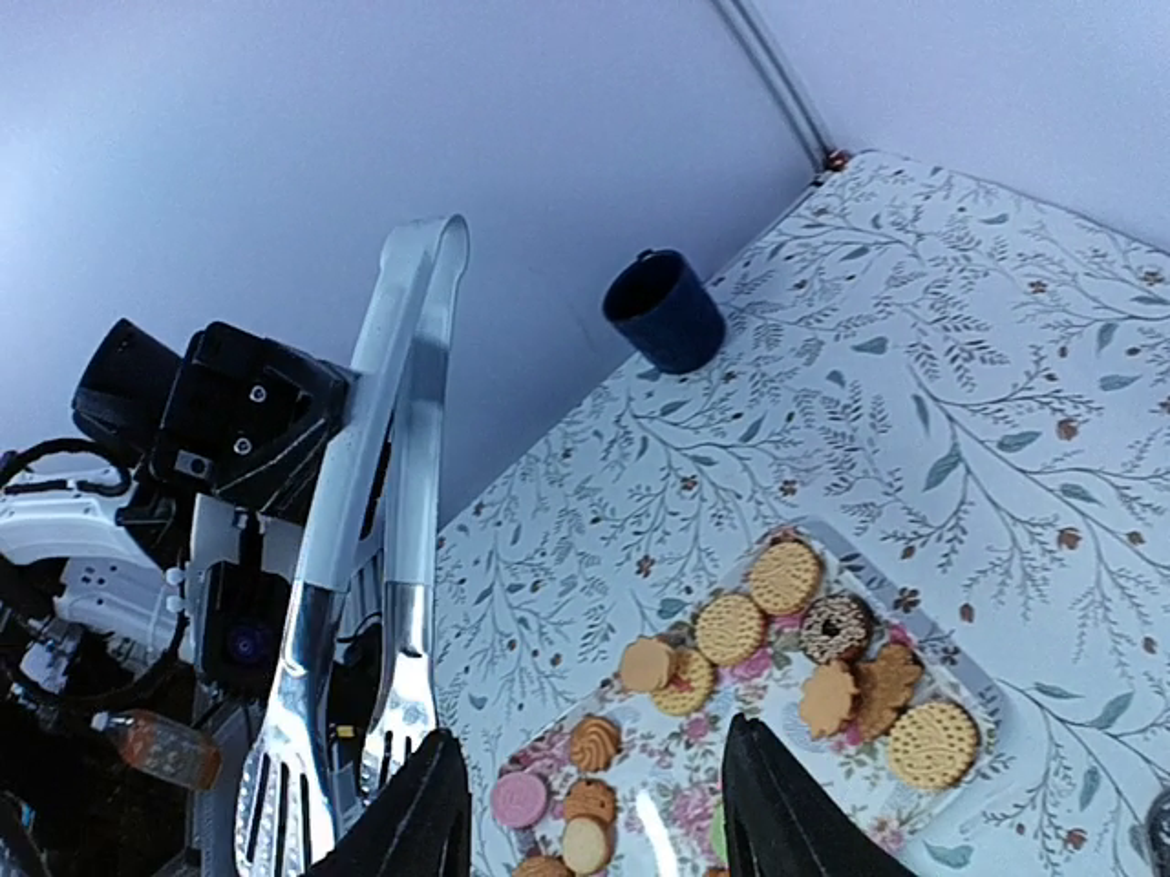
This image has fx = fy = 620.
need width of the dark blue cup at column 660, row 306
8.0 centimetres

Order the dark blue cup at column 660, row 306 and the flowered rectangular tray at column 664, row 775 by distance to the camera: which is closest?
the flowered rectangular tray

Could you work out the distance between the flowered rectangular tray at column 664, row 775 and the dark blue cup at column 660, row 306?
36.2 centimetres

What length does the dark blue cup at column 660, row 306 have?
11.7 centimetres

